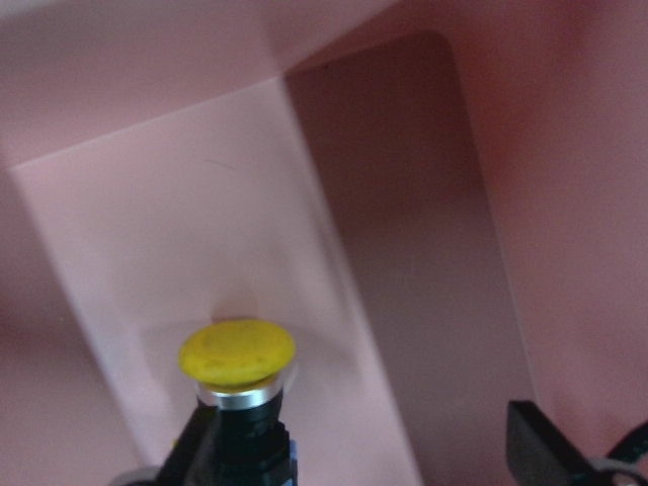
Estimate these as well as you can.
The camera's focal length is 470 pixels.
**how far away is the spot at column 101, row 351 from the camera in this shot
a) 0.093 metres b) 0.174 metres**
b

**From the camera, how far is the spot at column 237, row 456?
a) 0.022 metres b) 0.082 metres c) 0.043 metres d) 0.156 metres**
d

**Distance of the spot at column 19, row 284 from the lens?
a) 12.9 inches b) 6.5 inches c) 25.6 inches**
b

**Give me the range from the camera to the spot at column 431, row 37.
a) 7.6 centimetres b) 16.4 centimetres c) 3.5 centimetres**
b

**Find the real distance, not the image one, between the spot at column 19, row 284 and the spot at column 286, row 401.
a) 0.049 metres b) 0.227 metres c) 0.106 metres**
c

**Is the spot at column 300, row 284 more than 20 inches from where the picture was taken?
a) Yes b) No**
b

